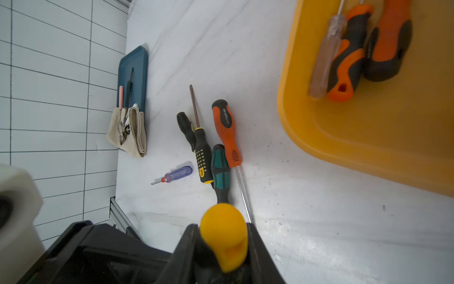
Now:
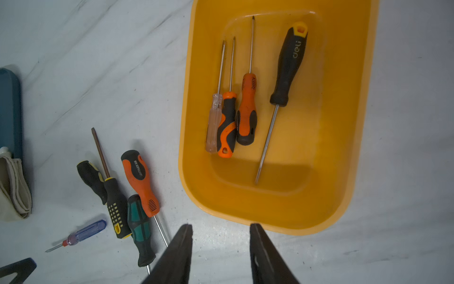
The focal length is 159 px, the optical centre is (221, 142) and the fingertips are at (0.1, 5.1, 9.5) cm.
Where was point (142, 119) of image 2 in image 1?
[234, 70]
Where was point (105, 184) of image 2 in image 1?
[195, 132]
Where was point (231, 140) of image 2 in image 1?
[355, 72]
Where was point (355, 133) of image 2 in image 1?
out of view
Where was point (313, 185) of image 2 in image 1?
out of view
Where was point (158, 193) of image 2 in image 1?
[240, 147]
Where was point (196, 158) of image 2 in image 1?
[297, 103]
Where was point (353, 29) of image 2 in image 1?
out of view
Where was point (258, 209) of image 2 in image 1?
[400, 166]
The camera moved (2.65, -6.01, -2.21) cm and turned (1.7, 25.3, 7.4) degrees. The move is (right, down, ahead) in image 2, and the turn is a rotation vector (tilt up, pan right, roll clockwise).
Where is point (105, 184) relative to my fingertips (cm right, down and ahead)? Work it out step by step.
Match in image 1: (195, 132)
Lens distortion: small, but non-square pixels can throw off triangulation
Depth: about 26.5 cm
Right of the camera: about -19.3 cm
Down from the camera: about 6.6 cm
From the fingertips = (right, down, depth) - fingertips = (-19.3, 6.6, 26.5) - (0.1, 5.1, 9.5) = (-19.4, 1.5, 17.0) cm
Between the fingers? no
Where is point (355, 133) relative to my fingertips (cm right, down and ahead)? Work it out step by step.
Match in image 1: out of view, so can't triangulate
Depth: about 13.0 cm
Right of the camera = (x - centre x) * depth / focal length = (355 - 221) * 13.0 / 159 = 11.0 cm
Down from the camera = (y - centre y) * depth / focal length = (133 - 142) * 13.0 / 159 = -0.7 cm
From the fingertips = (right, down, depth) - fingertips = (11.0, -0.7, 13.0) - (0.1, 5.1, 9.5) = (10.9, -5.8, 3.5) cm
Between the fingers? no
